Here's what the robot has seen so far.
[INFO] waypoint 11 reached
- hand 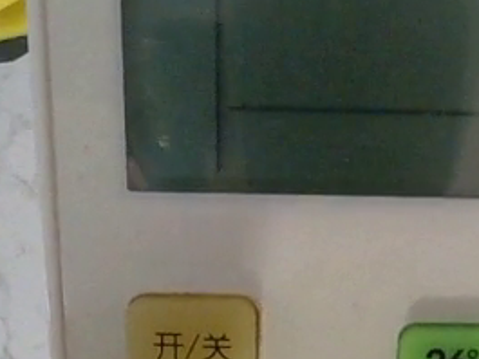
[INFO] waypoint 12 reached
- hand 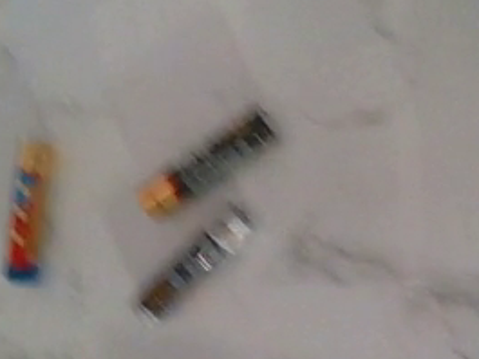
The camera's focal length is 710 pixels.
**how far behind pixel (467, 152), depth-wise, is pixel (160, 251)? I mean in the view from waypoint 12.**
Approx. 3.0 cm

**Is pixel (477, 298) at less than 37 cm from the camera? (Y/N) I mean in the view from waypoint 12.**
Y

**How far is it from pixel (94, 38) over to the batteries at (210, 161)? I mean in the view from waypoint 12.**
Approx. 5.7 cm

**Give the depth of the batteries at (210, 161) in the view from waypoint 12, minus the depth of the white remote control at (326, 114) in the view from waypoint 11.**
13.0 cm

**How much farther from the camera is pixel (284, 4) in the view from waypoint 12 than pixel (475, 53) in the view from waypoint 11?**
13.7 cm

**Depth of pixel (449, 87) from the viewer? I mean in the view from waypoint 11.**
Approx. 6.6 cm

